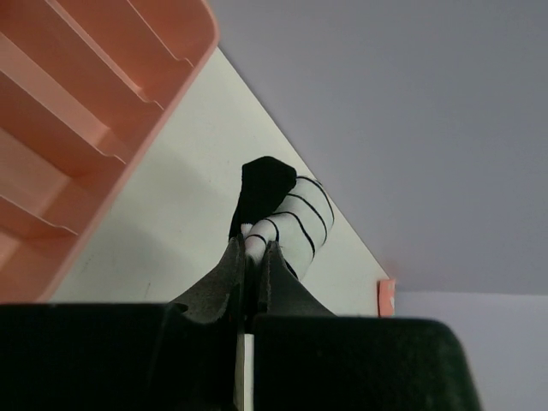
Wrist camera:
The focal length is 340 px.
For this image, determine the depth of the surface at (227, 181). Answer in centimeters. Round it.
approximately 43 centimeters

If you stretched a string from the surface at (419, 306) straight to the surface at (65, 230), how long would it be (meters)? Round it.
approximately 0.93 meters

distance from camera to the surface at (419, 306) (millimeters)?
approximately 921 millimeters

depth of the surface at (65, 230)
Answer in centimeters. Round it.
approximately 20 centimeters

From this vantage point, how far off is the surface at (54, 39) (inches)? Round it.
approximately 9 inches

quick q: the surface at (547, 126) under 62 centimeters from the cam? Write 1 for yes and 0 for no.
1

